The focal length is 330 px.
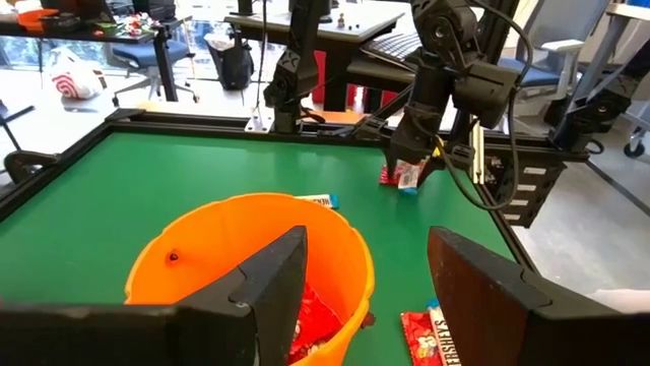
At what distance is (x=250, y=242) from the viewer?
1.076 ft

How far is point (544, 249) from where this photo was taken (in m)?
1.636

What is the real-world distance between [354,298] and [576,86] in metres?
2.704

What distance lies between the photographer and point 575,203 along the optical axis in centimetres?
196.7

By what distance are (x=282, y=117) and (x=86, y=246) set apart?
39.2 centimetres

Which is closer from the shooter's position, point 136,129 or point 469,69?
point 469,69

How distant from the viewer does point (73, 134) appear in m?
2.287

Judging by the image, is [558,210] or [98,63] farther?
[98,63]

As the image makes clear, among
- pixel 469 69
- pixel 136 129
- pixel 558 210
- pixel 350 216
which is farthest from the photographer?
pixel 558 210

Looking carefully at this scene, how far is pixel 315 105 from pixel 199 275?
0.830 meters

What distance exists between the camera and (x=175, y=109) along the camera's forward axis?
2.471ft

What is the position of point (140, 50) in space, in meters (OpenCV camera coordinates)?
(-1.386, -1.006, 2.410)

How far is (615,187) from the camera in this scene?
211.6 centimetres

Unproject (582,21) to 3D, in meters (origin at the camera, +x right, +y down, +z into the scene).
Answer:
(1.720, -1.111, 2.201)

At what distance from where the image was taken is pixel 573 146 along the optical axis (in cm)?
68.0

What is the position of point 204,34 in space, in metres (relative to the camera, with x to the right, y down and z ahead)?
(-1.216, -1.499, 3.218)

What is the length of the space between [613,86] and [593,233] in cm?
154.4

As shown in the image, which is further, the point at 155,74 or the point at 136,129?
the point at 155,74

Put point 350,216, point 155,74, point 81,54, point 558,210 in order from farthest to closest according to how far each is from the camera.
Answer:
1. point 81,54
2. point 155,74
3. point 558,210
4. point 350,216

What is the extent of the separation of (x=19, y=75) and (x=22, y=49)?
24.1 centimetres

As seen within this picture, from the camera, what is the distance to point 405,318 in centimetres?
35.9

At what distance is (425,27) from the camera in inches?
16.67

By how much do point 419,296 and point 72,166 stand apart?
0.605 metres
